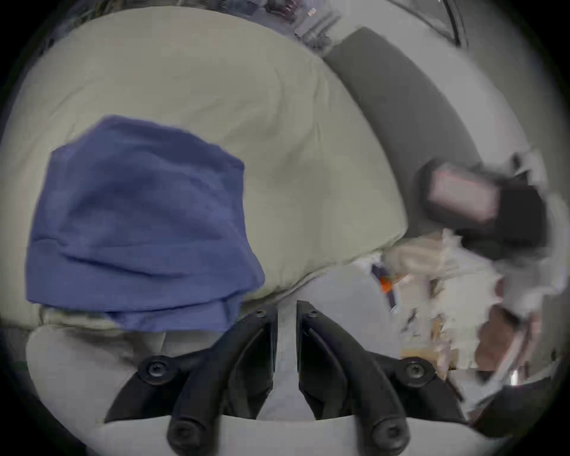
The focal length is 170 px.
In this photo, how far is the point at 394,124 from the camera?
0.654 m

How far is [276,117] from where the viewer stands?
29.0 centimetres

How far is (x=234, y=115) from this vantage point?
227mm

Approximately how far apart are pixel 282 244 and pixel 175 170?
0.536 feet

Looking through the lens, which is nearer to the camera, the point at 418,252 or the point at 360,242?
the point at 360,242

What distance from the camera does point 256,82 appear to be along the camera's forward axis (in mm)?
287

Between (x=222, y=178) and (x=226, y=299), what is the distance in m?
0.138

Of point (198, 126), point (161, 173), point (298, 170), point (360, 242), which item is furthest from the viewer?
point (360, 242)

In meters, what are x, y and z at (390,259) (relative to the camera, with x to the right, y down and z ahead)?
(0.500, 0.148, 0.698)

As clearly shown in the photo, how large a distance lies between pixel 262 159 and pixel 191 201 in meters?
0.137

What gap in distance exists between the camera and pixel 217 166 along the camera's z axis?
0.186 m

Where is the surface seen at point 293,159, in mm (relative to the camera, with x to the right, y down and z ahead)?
(15, -122, 285)

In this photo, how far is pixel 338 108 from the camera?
0.552 m

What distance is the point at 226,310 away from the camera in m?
0.156

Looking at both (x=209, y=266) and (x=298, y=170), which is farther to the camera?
(x=298, y=170)

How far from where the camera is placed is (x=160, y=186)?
0.398 ft

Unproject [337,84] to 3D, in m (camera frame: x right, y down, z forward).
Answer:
(0.319, -0.879, 0.750)

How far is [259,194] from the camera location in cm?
22.2

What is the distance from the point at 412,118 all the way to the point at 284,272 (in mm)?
954

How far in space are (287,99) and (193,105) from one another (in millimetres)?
245

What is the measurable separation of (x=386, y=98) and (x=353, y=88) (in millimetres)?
245

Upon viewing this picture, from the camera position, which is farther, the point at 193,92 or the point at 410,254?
the point at 410,254

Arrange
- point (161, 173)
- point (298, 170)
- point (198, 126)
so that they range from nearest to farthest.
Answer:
point (161, 173) → point (198, 126) → point (298, 170)
